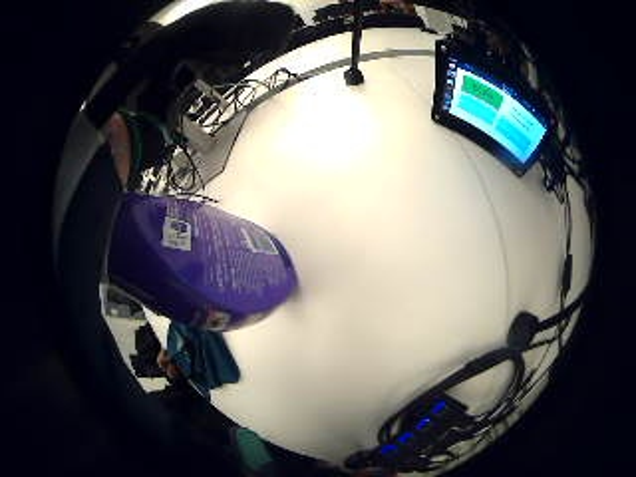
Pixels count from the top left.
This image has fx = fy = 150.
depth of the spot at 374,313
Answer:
Roughly 10.7 centimeters
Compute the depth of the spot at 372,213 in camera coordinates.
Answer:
Roughly 13.0 centimeters
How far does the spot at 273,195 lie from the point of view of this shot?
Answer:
Roughly 18.4 centimeters
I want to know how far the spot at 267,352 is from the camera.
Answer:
Roughly 13.2 centimeters
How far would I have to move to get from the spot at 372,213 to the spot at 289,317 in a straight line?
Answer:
Roughly 12.8 centimeters
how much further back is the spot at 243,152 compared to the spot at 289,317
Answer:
Roughly 12.1 centimeters
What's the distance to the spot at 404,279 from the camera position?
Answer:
Roughly 10.6 centimeters
